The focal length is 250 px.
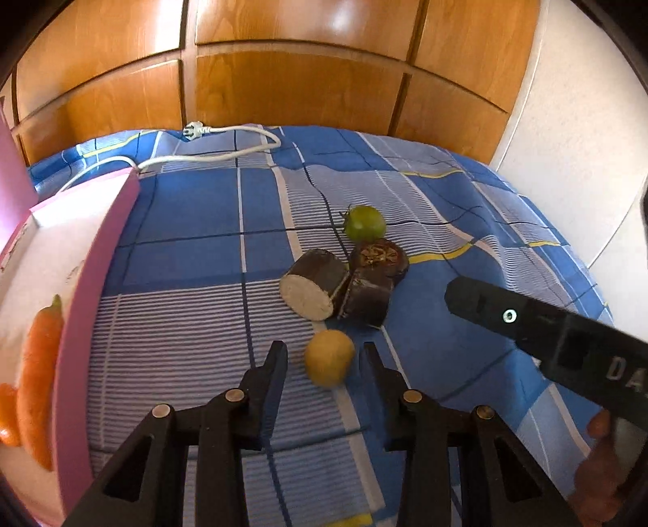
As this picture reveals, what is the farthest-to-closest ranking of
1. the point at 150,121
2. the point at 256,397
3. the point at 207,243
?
the point at 150,121 → the point at 207,243 → the point at 256,397

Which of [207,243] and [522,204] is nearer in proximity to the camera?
[207,243]

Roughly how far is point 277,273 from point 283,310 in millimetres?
30

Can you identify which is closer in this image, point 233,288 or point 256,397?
point 256,397

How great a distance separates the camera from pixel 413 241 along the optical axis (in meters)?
0.208

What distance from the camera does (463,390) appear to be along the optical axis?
0.398 ft

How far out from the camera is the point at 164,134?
270 millimetres

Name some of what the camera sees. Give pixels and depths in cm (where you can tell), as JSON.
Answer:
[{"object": "small yellow fruit", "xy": [329, 358], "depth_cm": 11.3}, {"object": "dark round fruit", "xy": [380, 256], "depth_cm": 16.0}, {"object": "wooden panel wall", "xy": [284, 69], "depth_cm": 28.3}, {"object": "white power cord", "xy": [210, 158]}, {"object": "carrot", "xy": [39, 373]}, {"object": "green fruit", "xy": [365, 222], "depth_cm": 18.0}]

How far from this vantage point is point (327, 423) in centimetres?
10.5

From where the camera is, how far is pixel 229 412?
6.4cm

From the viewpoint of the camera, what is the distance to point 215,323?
0.434 feet

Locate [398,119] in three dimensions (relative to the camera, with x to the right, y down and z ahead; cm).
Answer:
(15.2, -32.4, 40.5)

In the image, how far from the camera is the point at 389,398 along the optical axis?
7.5 centimetres

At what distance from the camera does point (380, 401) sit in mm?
74

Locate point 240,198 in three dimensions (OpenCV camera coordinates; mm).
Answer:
(-74, -75, 208)

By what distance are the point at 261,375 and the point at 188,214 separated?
6.57 inches

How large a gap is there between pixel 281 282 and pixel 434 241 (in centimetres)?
15.9

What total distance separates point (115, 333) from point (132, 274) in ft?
0.160
